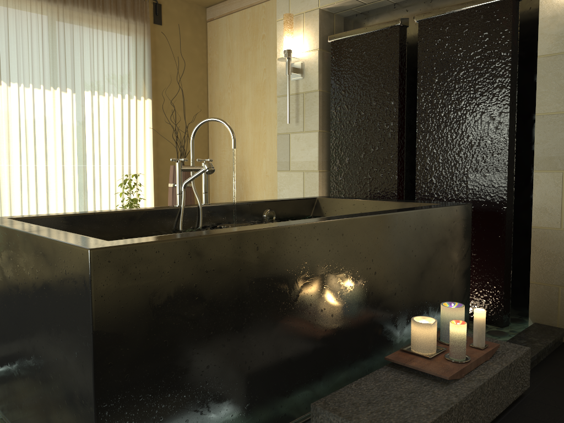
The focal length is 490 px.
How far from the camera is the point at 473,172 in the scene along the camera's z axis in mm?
2943

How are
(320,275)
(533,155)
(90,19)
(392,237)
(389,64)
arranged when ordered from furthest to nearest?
(90,19)
(389,64)
(533,155)
(392,237)
(320,275)

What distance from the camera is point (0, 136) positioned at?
384 cm

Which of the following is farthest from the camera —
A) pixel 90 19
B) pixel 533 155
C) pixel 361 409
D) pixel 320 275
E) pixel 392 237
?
pixel 90 19

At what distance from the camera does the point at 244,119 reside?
4866mm

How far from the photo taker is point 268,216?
2924 millimetres

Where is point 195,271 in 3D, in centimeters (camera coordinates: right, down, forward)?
(-25, 19, 140)

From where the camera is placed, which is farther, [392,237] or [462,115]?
[462,115]

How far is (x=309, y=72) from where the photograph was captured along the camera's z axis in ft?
12.5

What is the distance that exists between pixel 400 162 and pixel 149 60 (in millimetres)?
2745

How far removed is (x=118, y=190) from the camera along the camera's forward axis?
4552mm

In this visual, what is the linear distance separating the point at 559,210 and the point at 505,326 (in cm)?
75

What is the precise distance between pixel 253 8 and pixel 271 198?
183 centimetres

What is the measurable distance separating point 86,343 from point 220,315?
1.29ft

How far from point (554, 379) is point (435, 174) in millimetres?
1374

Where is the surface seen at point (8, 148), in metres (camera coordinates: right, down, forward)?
(-2.18, -0.44, 3.89)

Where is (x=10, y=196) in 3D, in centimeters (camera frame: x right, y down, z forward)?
(-218, -6, 391)

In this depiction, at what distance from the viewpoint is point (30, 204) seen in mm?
4019

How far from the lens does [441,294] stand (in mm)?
2474

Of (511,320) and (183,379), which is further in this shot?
(511,320)

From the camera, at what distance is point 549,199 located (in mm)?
2642

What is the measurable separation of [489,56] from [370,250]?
62.4 inches

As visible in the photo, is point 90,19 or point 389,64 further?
point 90,19
